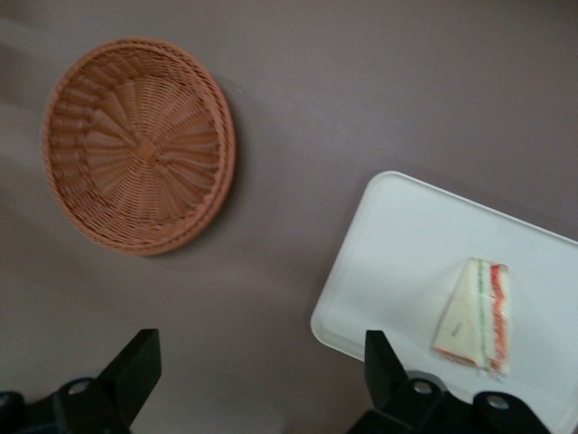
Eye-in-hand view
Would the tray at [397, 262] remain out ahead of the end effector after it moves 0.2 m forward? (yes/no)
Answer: Yes
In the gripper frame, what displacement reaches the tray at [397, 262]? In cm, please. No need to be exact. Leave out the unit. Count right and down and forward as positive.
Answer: (+16, +6, +32)
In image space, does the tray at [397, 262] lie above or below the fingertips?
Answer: Above
